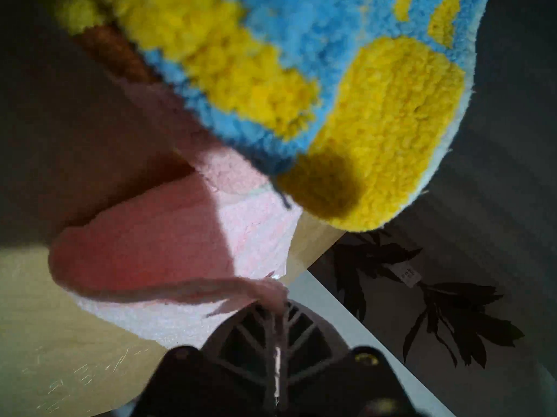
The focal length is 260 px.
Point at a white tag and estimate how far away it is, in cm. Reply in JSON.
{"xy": [405, 271], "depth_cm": 113.8}
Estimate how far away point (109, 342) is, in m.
0.19
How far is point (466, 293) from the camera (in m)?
1.06
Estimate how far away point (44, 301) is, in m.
0.11
